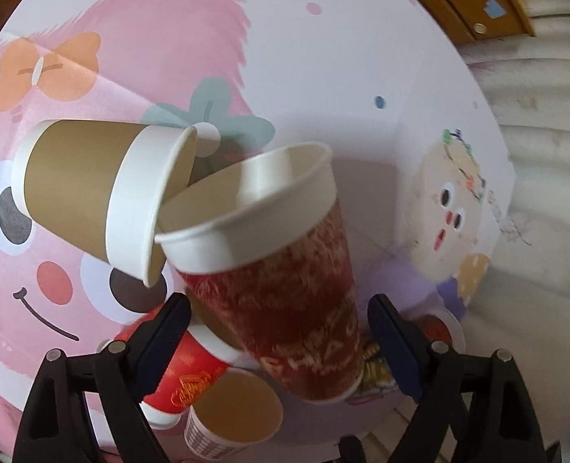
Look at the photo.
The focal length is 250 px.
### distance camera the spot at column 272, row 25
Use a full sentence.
From the lens, the spot at column 272, row 25 is about 0.142 m away.

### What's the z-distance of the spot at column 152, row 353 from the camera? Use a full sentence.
The estimated depth of the spot at column 152, row 353 from the camera is 0.073 m.

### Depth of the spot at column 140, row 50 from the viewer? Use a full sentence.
From the lens, the spot at column 140, row 50 is about 0.115 m away.

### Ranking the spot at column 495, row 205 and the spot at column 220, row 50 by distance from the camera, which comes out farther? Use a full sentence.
Depth comparison of the spot at column 495, row 205 and the spot at column 220, row 50: the farther is the spot at column 495, row 205.

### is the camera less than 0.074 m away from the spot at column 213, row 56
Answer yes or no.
No

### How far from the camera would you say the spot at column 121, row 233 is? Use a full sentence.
The depth of the spot at column 121, row 233 is 0.091 m.

